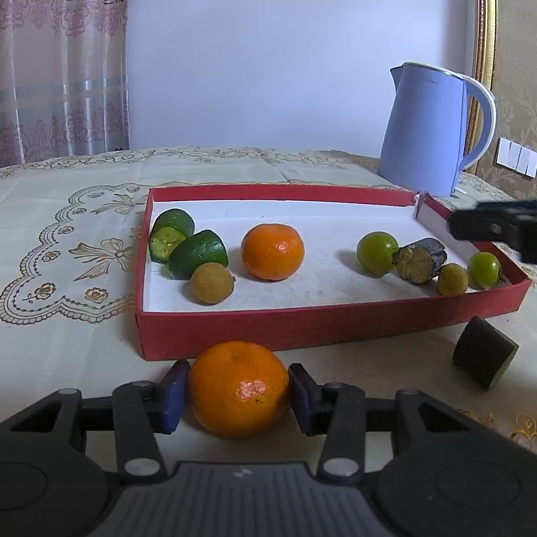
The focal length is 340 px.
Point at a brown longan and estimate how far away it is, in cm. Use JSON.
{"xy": [212, 282], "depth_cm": 20.6}
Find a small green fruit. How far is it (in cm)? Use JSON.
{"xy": [484, 270], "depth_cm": 24.7}
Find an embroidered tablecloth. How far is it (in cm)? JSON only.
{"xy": [1, 290], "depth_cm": 21.4}
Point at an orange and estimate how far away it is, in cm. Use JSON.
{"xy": [238, 389], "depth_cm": 12.1}
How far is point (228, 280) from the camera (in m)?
0.210
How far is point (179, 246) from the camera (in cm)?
22.9
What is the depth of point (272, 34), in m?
0.901
